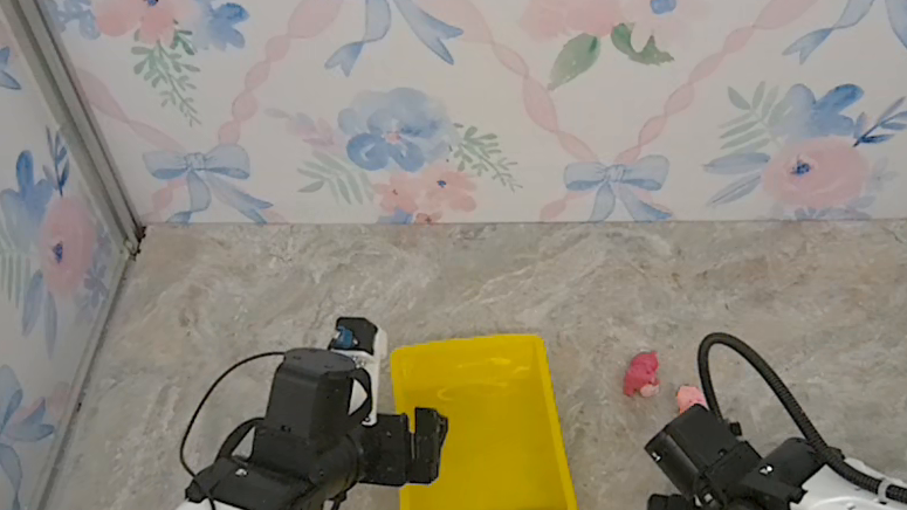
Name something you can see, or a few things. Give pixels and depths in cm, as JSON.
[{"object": "dark pink small toy", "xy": [643, 377], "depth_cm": 103.0}]
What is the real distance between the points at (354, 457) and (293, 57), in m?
0.557
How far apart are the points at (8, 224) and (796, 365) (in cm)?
93.9
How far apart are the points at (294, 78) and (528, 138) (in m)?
0.304
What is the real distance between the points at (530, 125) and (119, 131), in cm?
53.4
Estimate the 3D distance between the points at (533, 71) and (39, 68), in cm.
57.9
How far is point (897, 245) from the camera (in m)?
1.211
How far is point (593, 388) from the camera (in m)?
1.062
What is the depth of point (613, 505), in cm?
96.7
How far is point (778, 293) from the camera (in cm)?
115.6
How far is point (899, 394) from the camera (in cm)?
106.1
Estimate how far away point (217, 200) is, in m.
1.223
